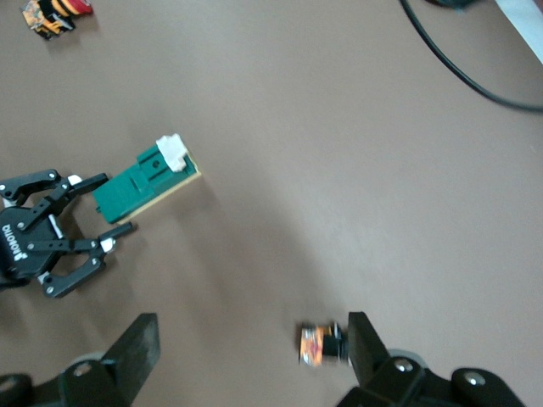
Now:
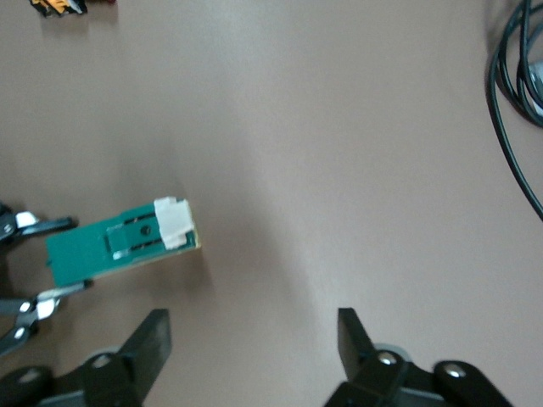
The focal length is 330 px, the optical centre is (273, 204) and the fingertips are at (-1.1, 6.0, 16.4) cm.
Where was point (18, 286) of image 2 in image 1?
[86, 234]
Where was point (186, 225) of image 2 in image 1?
[181, 150]
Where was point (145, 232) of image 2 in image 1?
[156, 165]
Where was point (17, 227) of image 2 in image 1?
[70, 185]
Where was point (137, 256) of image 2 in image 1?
[154, 183]
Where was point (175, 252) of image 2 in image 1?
[183, 179]
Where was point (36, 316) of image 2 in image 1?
[102, 250]
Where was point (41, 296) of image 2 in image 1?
[102, 236]
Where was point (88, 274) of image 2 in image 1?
[126, 208]
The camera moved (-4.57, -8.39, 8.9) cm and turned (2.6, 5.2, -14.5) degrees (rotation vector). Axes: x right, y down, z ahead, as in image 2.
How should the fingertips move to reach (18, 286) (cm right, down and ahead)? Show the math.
Match in image 1: (86, 234)
Lens distortion: small
With the camera's turn undone = (86, 234) rotated by (-2.6, -5.2, 14.5) degrees = (40, 196)
Shift in y = 196 - 286 = -90 px
Pixels from centre = 196 - 204 = -8 px
Depth = (focal length * move down - pixels from centre * move ahead) / shift = (330 * (-8.39) - (-8) * 8.9) / (-90) = (-2768.7 - (-71.2)) / (-90) = -2697.5 / (-90) = 30.0 cm
Right of the camera: about -23.6 cm
Down from the camera: about 7.5 cm
From the fingertips = (right, down, depth) - fingertips = (-23.6, 7.5, 30.0) - (-1.1, 6.0, 16.4) = (-22.5, 1.5, 13.6) cm
Would closing now pinch that exact spot? no
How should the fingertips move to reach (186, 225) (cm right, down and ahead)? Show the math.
Match in image 1: (181, 150)
Lens distortion: small
With the camera's turn undone = (181, 150) rotated by (-2.6, -5.2, 14.5) degrees = (164, 138)
Shift in y = 138 - 225 = -87 px
Pixels from centre = 138 - 204 = -66 px
Depth = (focal length * move down - pixels from centre * move ahead) / shift = (330 * (-8.39) - (-66) * 8.9) / (-87) = (-2768.7 - (-587.4)) / (-87) = -2181.3 / (-87) = 25.1 cm
Right of the camera = (x - centre x) * depth / focal length = (186 - 273) * 25.1 / 330 = -6.6 cm
Down from the camera = (y - centre y) * depth / focal length = (225 - 204) * 25.1 / 330 = 1.6 cm
From the fingertips = (right, down, depth) - fingertips = (-6.6, 1.6, 25.1) - (-1.1, 6.0, 16.4) = (-5.5, -4.4, 8.7) cm
Would closing now pinch that exact spot? no
